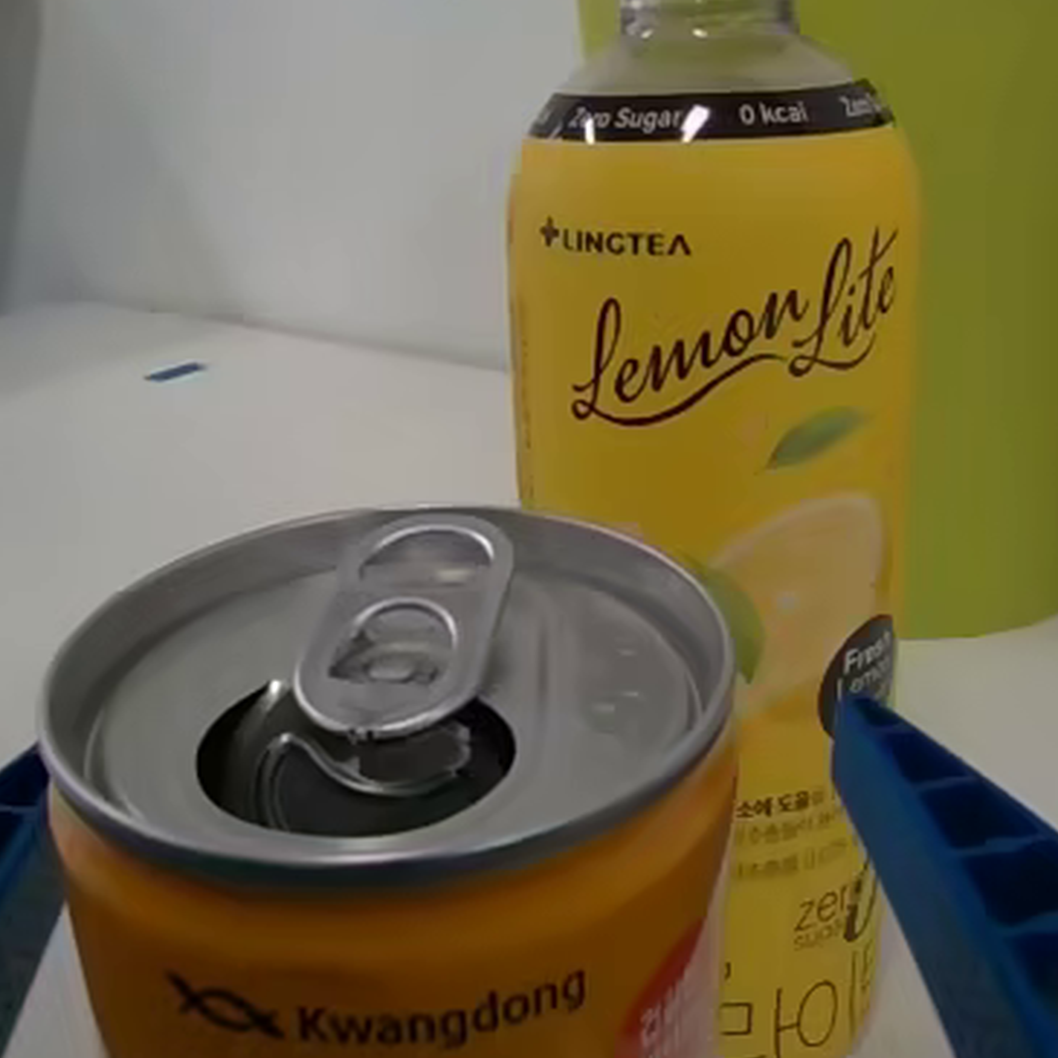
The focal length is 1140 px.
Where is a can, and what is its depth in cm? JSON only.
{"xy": [404, 929], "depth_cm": 6.4}
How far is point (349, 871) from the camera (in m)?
0.063
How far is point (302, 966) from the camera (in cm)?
6.5
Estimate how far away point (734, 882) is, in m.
0.177
